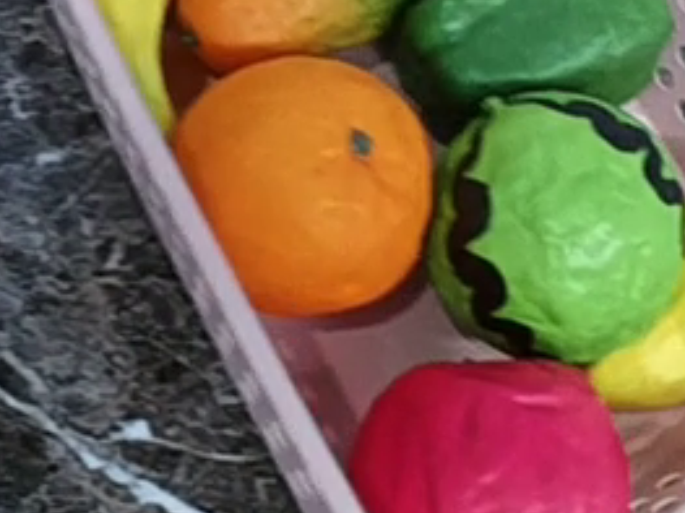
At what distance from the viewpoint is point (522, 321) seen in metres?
0.240

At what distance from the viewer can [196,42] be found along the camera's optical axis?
10.63 inches

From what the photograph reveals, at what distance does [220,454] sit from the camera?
266 mm

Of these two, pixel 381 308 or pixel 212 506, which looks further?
pixel 381 308

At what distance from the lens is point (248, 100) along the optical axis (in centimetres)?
23.2

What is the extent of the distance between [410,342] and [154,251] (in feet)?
0.283

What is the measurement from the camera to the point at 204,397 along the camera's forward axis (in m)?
0.270

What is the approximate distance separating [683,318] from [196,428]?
0.152 metres

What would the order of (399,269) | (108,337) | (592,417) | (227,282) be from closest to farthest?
(227,282) < (592,417) < (399,269) < (108,337)

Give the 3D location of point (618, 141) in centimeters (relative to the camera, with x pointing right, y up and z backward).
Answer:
(7.5, 3.0, -23.2)

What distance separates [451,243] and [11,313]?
0.134 metres

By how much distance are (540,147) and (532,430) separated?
0.075 meters

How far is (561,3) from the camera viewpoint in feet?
0.872

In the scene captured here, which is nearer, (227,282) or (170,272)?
(227,282)

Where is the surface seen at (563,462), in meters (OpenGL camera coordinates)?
(0.054, -0.050, -0.209)

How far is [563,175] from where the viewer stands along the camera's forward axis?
0.753 feet

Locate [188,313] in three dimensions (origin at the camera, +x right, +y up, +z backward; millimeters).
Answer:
(-48, -18, -276)

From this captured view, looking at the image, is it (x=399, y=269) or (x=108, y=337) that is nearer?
(x=399, y=269)

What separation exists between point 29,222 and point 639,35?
20.3 centimetres

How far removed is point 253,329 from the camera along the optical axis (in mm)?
195

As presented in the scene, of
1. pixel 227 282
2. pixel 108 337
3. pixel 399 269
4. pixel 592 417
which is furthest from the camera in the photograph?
pixel 108 337

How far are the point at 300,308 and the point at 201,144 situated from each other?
51mm

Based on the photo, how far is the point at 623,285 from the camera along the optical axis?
23.1 centimetres
